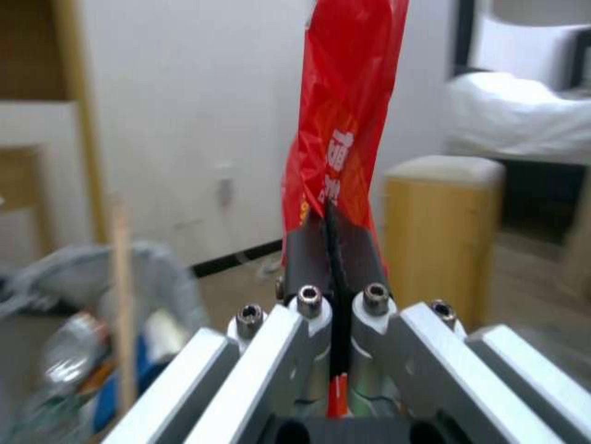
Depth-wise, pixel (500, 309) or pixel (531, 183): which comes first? pixel (500, 309)
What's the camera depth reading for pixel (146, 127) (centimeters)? 123.6cm
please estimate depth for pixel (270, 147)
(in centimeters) 157.4cm
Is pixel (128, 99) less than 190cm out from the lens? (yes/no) yes
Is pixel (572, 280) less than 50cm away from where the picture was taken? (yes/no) no
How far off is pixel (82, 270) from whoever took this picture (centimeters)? 37.0cm
